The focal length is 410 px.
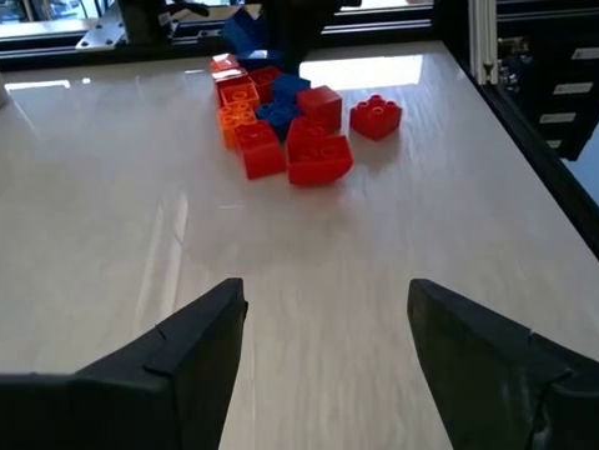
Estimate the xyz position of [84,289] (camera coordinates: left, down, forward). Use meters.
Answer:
(0.139, 0.041, 0.251)

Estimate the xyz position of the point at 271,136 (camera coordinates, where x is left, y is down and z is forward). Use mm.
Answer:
(23, -70, 320)

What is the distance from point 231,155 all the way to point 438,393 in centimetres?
28.7

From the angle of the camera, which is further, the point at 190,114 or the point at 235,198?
the point at 190,114

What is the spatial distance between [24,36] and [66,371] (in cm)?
50.3

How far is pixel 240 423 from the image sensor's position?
0.195 metres

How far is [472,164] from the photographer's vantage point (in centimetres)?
32.7

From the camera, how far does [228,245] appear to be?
27.4 cm

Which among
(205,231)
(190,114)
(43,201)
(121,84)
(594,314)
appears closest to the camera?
(594,314)

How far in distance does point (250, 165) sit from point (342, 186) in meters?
0.074

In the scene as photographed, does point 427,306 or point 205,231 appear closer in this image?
point 427,306

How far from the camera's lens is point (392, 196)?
303 millimetres

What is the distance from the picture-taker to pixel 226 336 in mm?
88

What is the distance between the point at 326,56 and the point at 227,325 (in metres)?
0.439

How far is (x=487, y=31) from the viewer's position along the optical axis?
417 mm

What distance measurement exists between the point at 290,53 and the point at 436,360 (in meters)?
0.361

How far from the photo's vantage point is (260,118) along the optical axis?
348mm

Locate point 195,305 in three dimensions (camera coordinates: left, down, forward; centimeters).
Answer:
(2.3, 1.7, 8.7)

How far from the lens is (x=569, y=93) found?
532mm

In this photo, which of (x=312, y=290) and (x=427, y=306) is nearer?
(x=427, y=306)

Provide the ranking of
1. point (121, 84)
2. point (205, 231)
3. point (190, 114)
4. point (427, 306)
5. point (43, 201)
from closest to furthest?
point (427, 306)
point (205, 231)
point (43, 201)
point (190, 114)
point (121, 84)

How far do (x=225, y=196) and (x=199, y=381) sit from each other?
0.804 ft

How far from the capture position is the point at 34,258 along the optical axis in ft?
0.889
